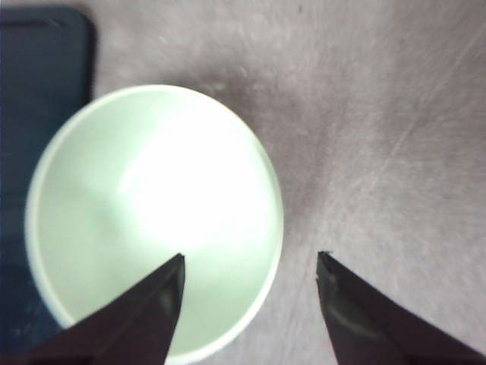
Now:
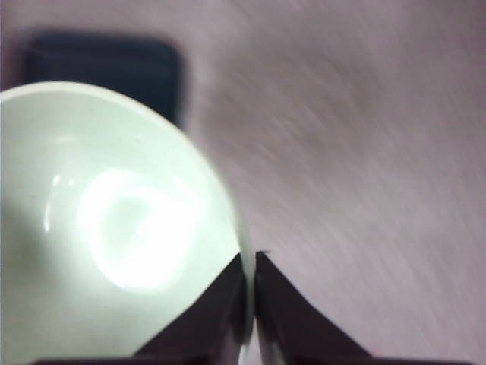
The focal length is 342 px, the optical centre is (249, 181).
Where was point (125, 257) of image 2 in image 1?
out of view
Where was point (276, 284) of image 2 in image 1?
on the gripper
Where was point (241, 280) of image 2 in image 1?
on the gripper
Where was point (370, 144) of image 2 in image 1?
[300, 86]
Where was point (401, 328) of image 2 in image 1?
hidden
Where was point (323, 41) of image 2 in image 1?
out of view
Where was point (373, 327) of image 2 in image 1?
hidden
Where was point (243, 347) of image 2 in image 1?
on the gripper
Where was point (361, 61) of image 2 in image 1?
out of view
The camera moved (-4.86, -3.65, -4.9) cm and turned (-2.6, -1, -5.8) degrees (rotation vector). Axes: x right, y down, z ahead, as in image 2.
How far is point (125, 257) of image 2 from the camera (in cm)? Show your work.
Same point in image 1: out of view, so can't triangulate
Depth ≈ 15.5 cm
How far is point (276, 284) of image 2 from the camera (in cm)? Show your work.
Same point in image 1: it moves with the camera, so can't triangulate
Depth ≈ 9.8 cm
